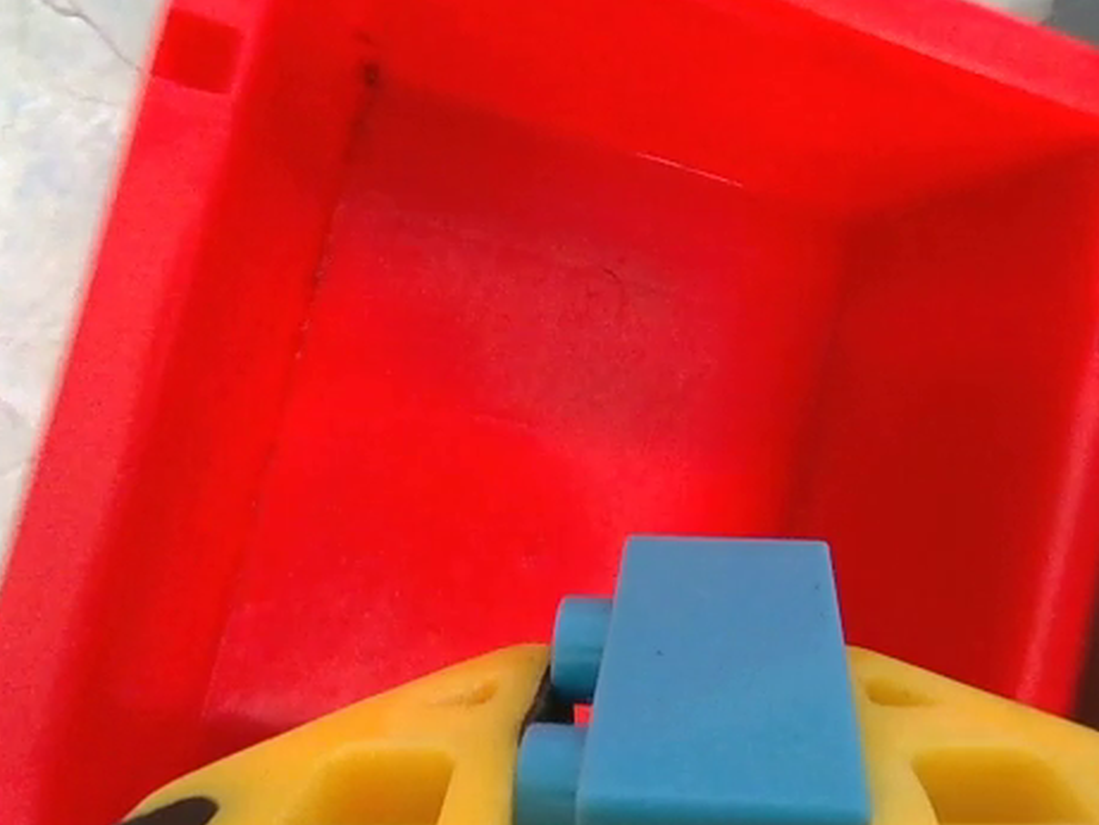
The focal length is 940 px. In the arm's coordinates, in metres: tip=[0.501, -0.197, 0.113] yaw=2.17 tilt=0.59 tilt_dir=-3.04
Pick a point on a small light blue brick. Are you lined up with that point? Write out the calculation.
Small light blue brick: pixel (723, 795)
Where the gripper would land: (541, 558)
Offset right in the image ≈ -0.007 m, after correcting for the viewing angle (in raw pixels, the point is right of the landing spot)
Offset up in the image ≈ 0.005 m, after correcting for the viewing angle (in raw pixels, the point is below the landing spot)
Image right, in the arm's axes = (cos(yaw), sin(yaw)) = (cos(2.17), sin(2.17)) = (-0.564, 0.826)
Image up, in the arm's axes = (-sin(yaw), cos(yaw)) = (-0.826, -0.564)
Move = offset right * image right + offset up * image up = -0.007 * (-0.564, 0.826) + 0.005 * (-0.826, -0.564) = (0.000, -0.009) m
Target = tip + move = (0.501, -0.197) + (0.000, -0.009) = (0.501, -0.206) m
Distance to move = sqrt(0.000^2 + (-0.009)^2) = 0.009 m
Lined up (within 0.02 m)? 0.009 < 0.02, so yes
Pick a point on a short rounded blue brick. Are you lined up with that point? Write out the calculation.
Short rounded blue brick: pixel (549, 768)
Where the gripper would land: (541, 558)
Offset right in the image ≈ -0.017 m
Offset up in the image ≈ 0.005 m, after correcting for the viewing angle (in raw pixels, the point is below the landing spot)
Image right, in the arm's axes = (cos(yaw), sin(yaw)) = (cos(2.17), sin(2.17)) = (-0.564, 0.826)
Image up, in the arm's axes = (-sin(yaw), cos(yaw)) = (-0.826, -0.564)
Move = offset right * image right + offset up * image up = -0.017 * (-0.564, 0.826) + 0.005 * (-0.826, -0.564) = (0.005, -0.017) m
Target = tip + move = (0.501, -0.197) + (0.005, -0.017) = (0.506, -0.214) m
Distance to move = sqrt(0.005^2 + (-0.017)^2) = 0.018 m
Lined up (within 0.02 m)? 0.018 < 0.02, so yes
